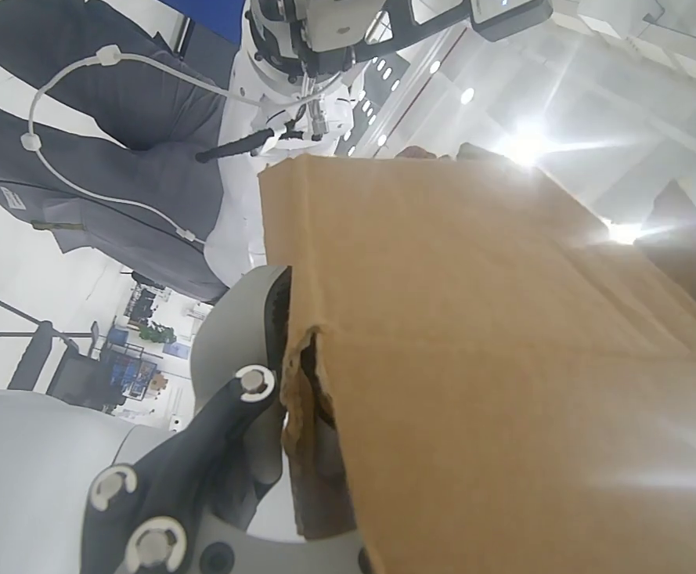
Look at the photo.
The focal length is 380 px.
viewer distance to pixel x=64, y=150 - 25 in
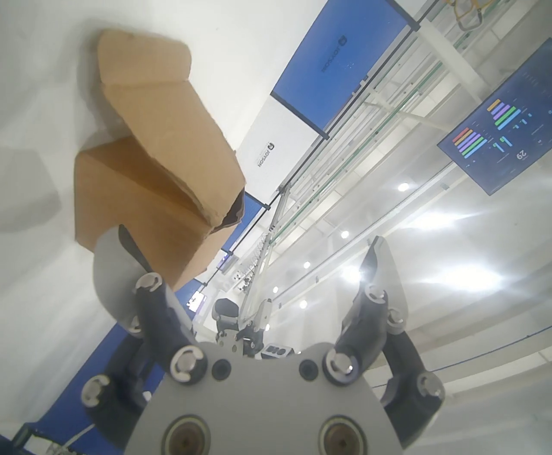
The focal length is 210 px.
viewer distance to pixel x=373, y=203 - 187 in
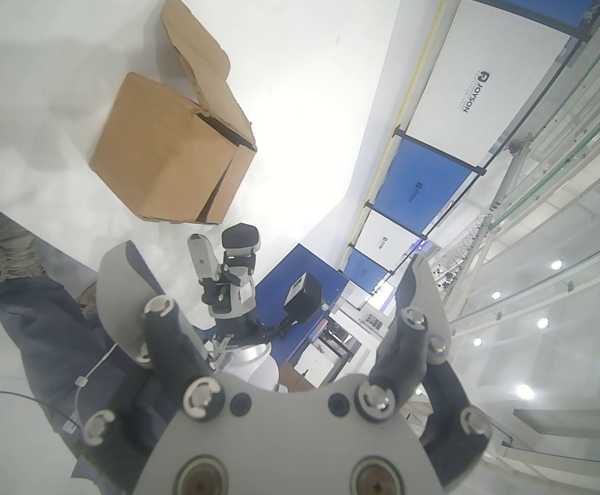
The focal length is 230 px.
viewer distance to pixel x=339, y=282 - 29 in
